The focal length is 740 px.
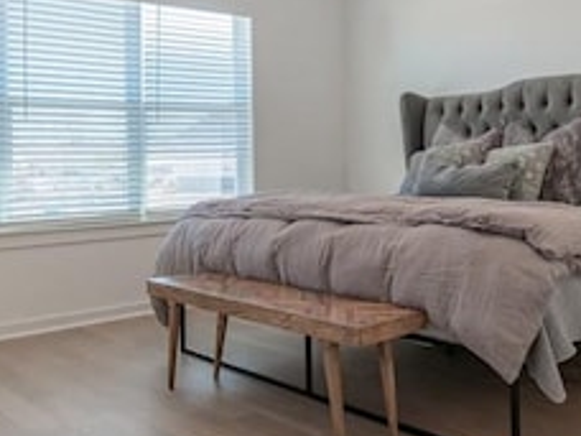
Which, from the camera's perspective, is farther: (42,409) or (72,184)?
(72,184)

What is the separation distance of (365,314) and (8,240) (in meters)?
2.42

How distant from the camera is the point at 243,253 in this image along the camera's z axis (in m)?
3.16

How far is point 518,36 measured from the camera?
4.82m

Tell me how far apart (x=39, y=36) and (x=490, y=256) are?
2.95 meters

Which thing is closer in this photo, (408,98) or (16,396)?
(16,396)

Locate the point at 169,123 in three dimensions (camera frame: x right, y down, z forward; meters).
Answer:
(-0.82, -0.64, 4.85)

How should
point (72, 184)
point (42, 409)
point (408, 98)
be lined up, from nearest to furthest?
1. point (42, 409)
2. point (72, 184)
3. point (408, 98)

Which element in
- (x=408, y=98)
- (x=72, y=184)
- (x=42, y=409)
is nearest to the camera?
(x=42, y=409)

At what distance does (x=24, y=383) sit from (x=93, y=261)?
129cm

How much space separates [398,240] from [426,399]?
0.81 meters

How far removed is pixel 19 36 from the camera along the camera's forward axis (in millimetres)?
4057

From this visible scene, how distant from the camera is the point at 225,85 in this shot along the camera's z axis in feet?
17.0

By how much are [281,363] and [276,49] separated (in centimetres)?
272

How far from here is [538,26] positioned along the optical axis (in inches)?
186

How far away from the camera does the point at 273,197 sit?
11.6 ft

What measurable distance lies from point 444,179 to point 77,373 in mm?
2022

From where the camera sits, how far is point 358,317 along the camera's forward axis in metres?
2.44

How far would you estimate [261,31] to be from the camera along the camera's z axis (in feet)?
17.5

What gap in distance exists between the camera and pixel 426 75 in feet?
17.6

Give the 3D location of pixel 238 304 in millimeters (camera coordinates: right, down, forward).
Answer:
(-201, 309, 2749)

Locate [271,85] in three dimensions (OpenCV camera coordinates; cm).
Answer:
(-16, -100, 544)
